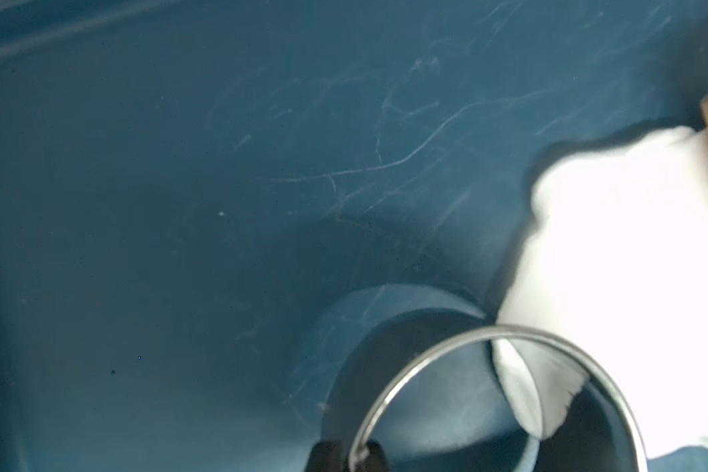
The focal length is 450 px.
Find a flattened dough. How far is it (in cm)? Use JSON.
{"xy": [639, 292], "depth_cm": 13.5}
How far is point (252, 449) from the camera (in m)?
0.139
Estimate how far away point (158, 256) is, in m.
0.140
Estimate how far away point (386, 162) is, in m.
0.139
